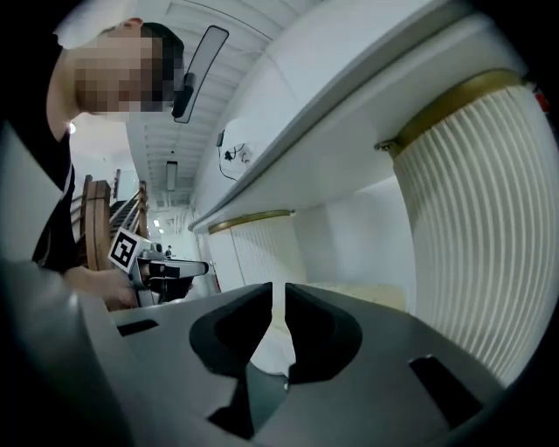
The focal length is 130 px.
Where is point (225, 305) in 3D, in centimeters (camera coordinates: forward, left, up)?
(6.7, 3.2, -5.0)

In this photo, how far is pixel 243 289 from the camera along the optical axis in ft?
0.29

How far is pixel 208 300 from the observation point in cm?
6.8

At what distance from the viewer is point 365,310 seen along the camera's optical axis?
0.201ft

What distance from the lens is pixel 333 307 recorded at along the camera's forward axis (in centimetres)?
6.8

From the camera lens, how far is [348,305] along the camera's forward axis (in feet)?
0.23

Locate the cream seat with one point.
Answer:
(367, 293)

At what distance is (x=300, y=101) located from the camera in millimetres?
687

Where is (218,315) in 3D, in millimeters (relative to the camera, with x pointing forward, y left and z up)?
(57, 32, -50)

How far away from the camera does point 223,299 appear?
0.240 ft

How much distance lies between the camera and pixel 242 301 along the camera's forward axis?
0.07 m
